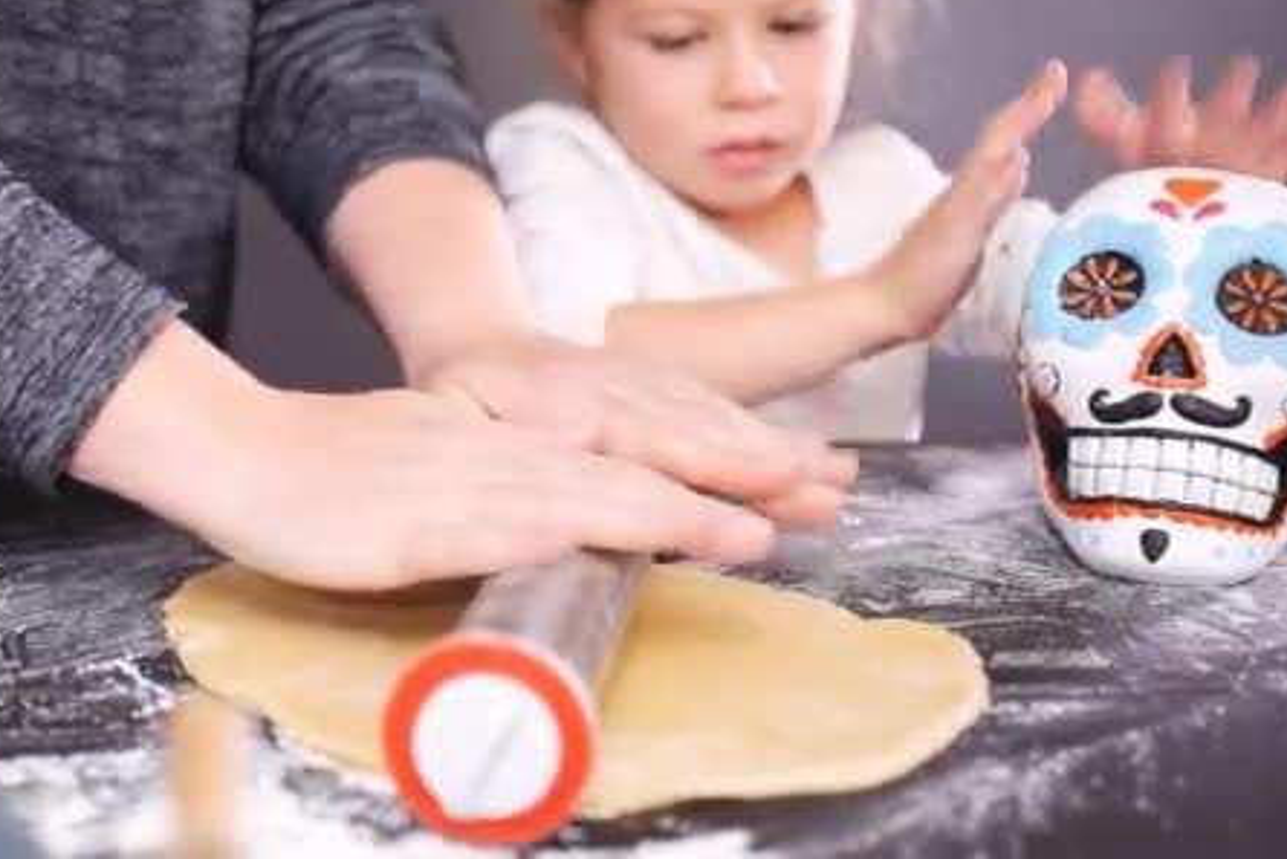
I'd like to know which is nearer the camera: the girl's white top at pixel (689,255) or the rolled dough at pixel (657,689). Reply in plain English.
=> The closer one is the rolled dough.
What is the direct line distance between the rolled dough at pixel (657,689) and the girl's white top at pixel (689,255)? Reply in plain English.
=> That's roughly 55.1 cm.
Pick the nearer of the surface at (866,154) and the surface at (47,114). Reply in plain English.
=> The surface at (47,114) is closer.
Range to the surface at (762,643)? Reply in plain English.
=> Close to 98.1 cm.
